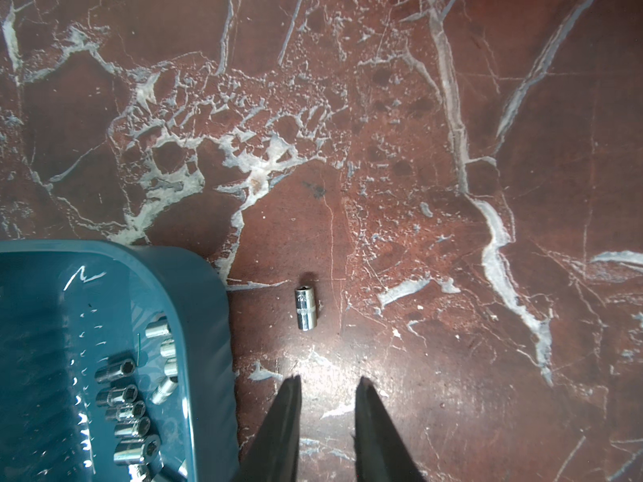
Which is further off, point 93,375 or point 204,126? -> Point 93,375
How far away does point 574,55 sit from the point where this was shot, in m? A rough figure will do. -> 0.14 m
Please estimate how far point 93,375 lies from point 204,126. (in m) A rough figure will do. -> 0.20 m
If you measured from the camera, would point 554,103 or point 130,320 be closer? -> Point 554,103
